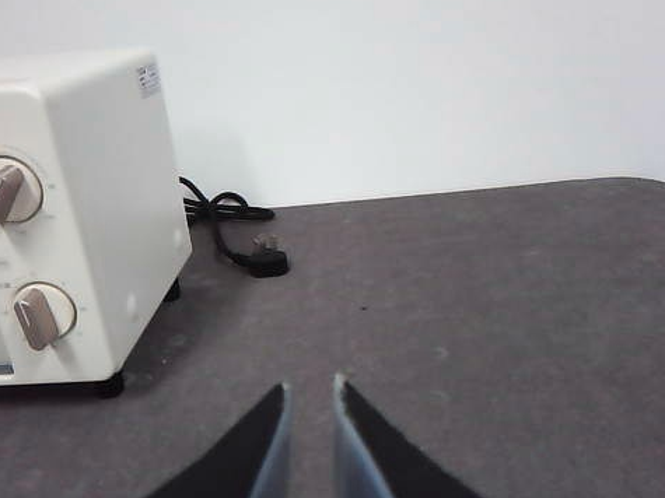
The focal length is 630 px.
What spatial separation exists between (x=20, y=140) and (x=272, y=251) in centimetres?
29.4

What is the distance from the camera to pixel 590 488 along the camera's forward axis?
1.041ft

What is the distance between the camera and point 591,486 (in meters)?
0.318

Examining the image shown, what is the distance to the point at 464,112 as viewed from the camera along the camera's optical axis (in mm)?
737

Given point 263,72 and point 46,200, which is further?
point 263,72

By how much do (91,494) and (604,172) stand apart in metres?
0.668

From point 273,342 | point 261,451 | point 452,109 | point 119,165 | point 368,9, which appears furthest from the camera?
point 452,109

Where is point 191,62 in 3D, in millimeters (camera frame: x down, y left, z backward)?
(-207, 157, -707)

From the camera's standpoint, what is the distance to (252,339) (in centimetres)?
48.0

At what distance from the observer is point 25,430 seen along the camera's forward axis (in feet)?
1.286

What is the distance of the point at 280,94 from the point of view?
0.724m

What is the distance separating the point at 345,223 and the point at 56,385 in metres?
0.361

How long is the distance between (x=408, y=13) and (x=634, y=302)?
1.274ft

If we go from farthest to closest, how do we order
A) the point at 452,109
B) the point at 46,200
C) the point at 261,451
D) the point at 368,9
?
the point at 452,109
the point at 368,9
the point at 46,200
the point at 261,451

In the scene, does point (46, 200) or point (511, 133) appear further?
point (511, 133)

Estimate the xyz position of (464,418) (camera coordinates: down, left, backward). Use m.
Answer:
(0.101, -0.078, -0.374)

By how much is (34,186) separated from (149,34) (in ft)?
1.348

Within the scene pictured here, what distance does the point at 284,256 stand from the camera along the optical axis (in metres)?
0.587

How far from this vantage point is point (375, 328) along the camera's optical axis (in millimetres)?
484

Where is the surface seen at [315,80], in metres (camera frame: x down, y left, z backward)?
(-0.189, 0.019, -0.718)

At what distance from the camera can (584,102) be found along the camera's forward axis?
0.736m

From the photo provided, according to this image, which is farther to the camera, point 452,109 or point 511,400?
point 452,109

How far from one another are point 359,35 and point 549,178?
28.4cm
